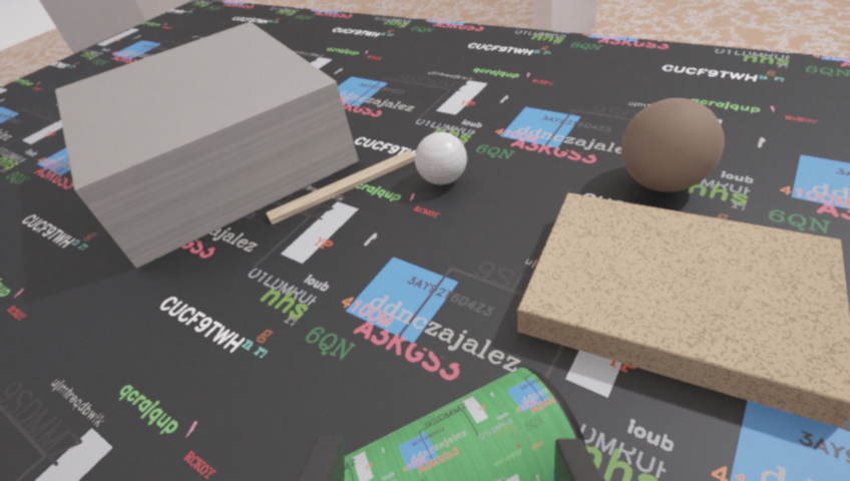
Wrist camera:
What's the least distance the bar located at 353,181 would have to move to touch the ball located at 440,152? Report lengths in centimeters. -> 2.4
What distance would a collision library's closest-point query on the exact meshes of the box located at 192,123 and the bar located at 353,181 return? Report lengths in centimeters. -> 1.5
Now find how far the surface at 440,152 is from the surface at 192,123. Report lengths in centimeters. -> 19.6
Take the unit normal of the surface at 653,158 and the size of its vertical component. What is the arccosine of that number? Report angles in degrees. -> 76
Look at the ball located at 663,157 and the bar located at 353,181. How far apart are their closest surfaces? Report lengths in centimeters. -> 17.5
